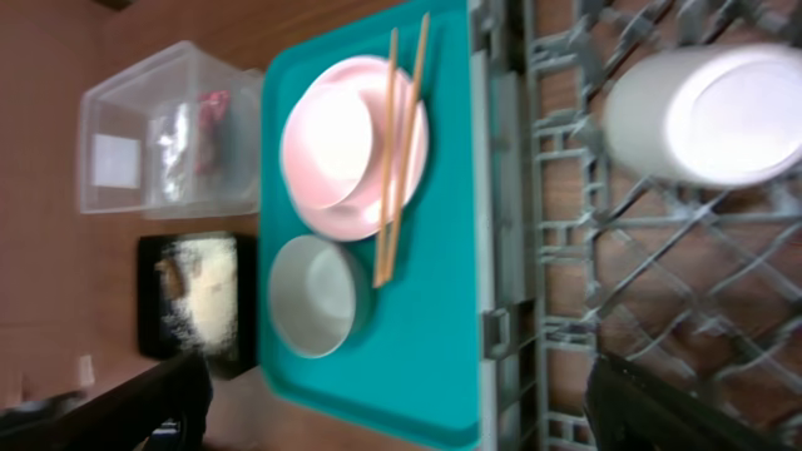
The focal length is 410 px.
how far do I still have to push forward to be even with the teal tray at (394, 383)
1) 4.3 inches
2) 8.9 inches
2) 8.9 inches
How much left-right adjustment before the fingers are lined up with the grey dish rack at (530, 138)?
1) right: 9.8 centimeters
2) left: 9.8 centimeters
1) right: 9.8 centimeters
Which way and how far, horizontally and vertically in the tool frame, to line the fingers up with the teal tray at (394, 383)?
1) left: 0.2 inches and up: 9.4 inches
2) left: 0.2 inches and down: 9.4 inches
2) left: 0.2 inches and down: 9.4 inches
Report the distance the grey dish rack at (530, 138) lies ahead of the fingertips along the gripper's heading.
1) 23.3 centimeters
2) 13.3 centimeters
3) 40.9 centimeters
1) 23.3 centimeters
